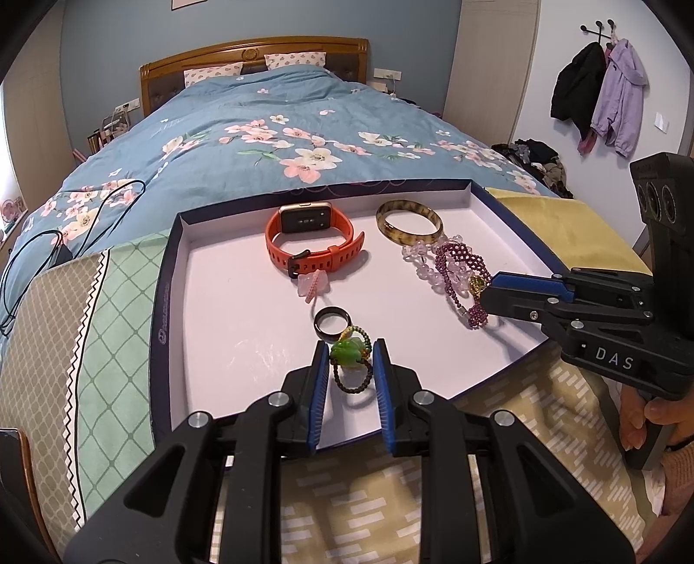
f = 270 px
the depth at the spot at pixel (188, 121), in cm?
65.2 centimeters
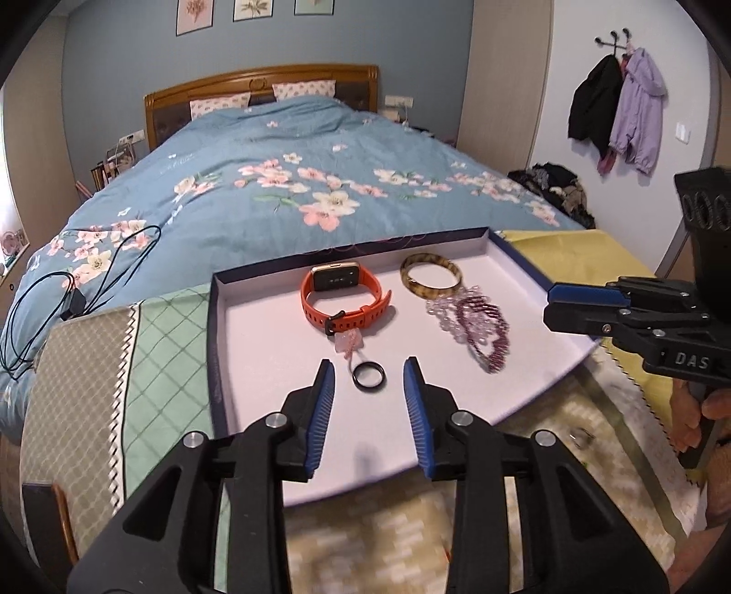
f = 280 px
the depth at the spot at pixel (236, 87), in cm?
141.6 centimeters
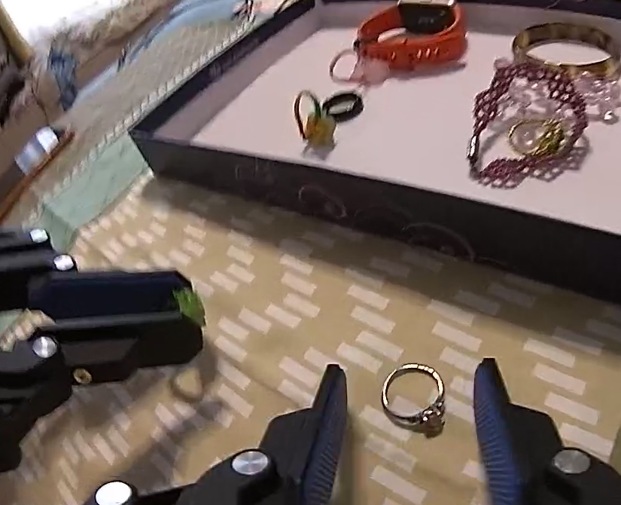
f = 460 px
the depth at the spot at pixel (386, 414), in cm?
12.7 centimeters
